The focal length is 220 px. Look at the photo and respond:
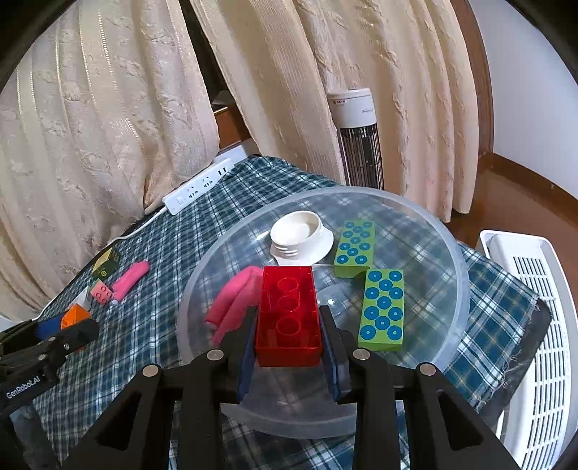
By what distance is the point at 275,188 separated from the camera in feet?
1.159

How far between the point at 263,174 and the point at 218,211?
12.7cm

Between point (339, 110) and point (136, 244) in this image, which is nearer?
point (136, 244)

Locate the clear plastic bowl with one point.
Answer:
(463, 276)

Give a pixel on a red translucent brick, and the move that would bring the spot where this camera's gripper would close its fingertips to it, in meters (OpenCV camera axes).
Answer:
(285, 289), offset (-0.004, -0.017, -0.006)

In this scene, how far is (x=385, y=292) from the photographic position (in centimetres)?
14.3

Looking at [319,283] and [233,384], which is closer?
[233,384]

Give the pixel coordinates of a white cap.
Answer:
[302, 235]

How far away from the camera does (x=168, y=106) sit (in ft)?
1.012

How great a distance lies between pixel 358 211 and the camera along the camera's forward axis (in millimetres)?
237

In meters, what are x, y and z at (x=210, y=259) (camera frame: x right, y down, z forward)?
(-0.080, 0.005, 0.211)

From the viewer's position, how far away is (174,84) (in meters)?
0.295

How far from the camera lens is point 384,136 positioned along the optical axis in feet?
2.170

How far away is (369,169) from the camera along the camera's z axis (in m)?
0.590

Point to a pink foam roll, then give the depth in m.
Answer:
[235, 304], 0.165 m

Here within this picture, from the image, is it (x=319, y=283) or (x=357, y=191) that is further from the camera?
(x=357, y=191)

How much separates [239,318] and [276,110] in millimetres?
528

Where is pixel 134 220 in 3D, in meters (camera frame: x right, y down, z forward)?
(-0.405, -0.089, 0.472)

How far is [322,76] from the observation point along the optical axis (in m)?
0.452

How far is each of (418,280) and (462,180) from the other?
1.240m

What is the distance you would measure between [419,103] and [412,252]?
2.789 feet
